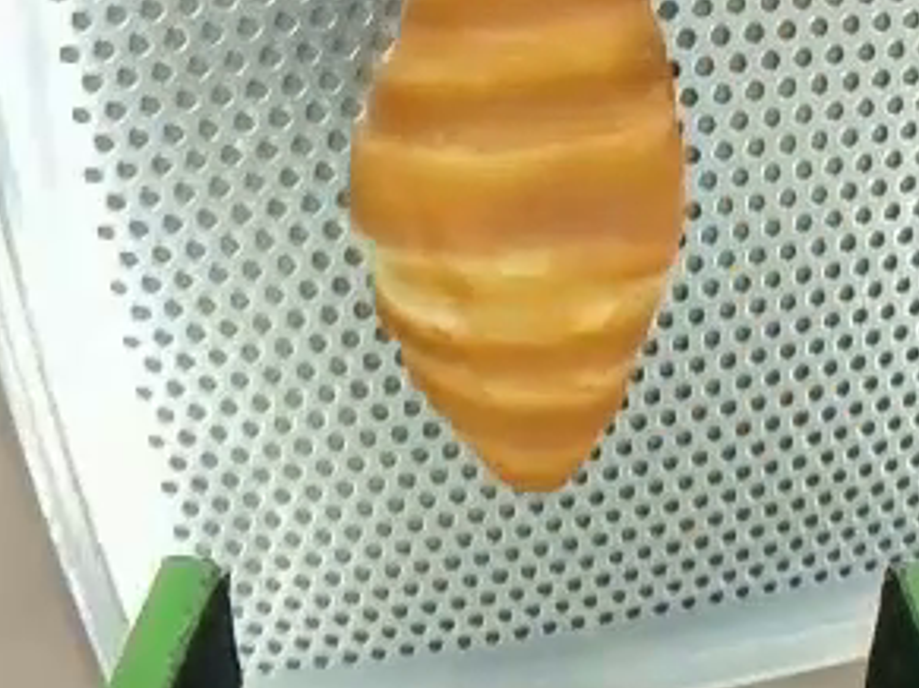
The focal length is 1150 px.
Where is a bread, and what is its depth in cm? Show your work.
Location: (513, 159)
Edges: (371, 98), (682, 211)
Size in pixels = sqrt((682 - 371)**2 + (211 - 98)**2) = 331 px
Physical size ~ 6.7 cm
Distance from the camera = focal length * physical size / size in pixels = 1150 * 6.7 / 331 = 23.3 cm
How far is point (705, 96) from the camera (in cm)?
26.3
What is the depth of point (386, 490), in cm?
28.8
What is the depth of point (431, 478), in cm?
28.9
